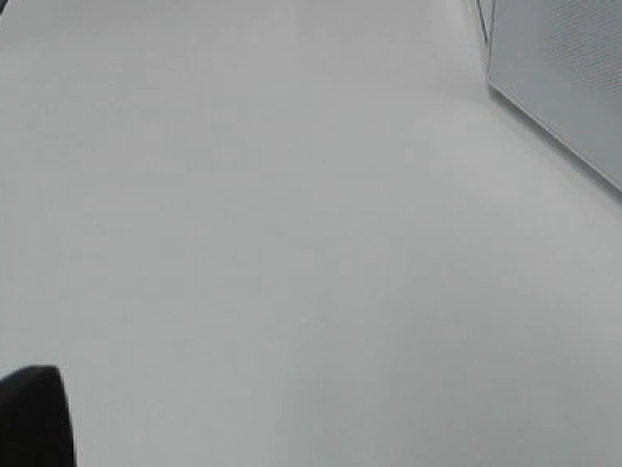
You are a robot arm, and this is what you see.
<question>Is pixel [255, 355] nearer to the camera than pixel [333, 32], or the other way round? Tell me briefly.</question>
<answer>For pixel [333, 32] versus pixel [255, 355], closer to the camera is pixel [255, 355].</answer>
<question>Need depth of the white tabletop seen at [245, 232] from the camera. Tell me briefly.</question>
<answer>Along the camera's viewing axis, the white tabletop seen at [245, 232] is 47.4 cm out.</answer>
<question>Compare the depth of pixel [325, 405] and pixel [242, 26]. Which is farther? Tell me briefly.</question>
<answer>Looking at pixel [325, 405] and pixel [242, 26], the one further back is pixel [242, 26].</answer>
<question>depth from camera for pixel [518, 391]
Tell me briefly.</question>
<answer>Measured from the camera, pixel [518, 391] is 38.8 cm away.</answer>
